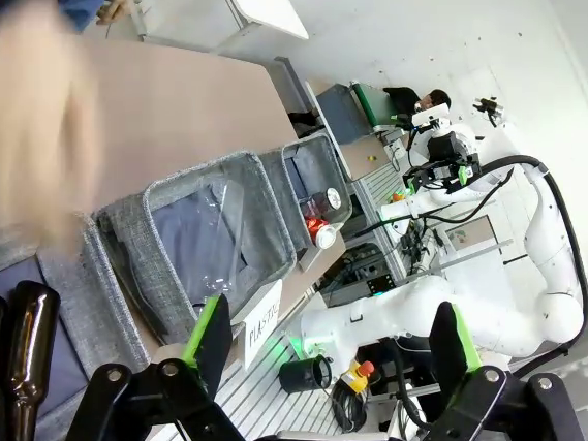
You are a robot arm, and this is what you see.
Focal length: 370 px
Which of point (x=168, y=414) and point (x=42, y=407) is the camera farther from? point (x=42, y=407)
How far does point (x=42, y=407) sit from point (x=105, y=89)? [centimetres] 46.7
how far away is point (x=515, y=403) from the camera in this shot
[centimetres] 8.3
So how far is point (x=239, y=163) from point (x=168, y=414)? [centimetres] 57.7
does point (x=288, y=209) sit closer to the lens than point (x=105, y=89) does no
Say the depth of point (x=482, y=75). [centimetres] 291.8
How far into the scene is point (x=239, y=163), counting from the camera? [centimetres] 64.5
